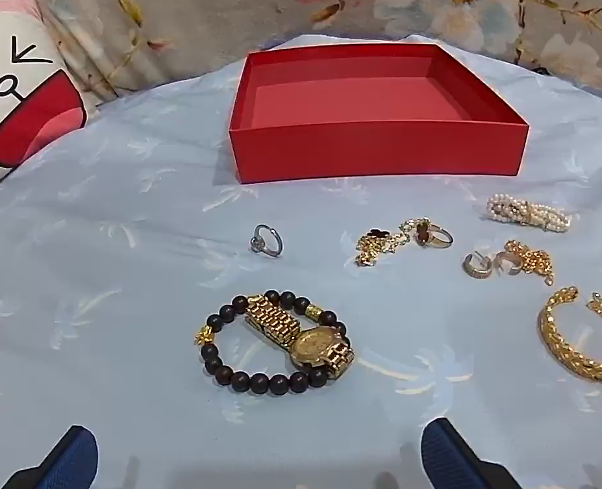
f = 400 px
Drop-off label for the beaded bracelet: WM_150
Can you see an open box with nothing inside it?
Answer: Yes, there is an open, empty red box at the back.
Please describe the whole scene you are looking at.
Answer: Several pieces of jewellery, including a gold watch, a dark beaded bracelet, rings and a gold bangle, are spread out on a light blue patterned cloth. An empty red box sits behind them, with floral fabric in the background. Two dark blue gripper tips show at the bottom edge.
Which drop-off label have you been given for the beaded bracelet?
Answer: The drop-off label for the beaded bracelet is WM_150.
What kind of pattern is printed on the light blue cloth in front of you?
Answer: Pale palm-tree-like prints
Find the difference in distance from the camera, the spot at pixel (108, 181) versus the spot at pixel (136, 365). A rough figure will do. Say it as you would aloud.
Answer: One hundred eighty-seven millimetres
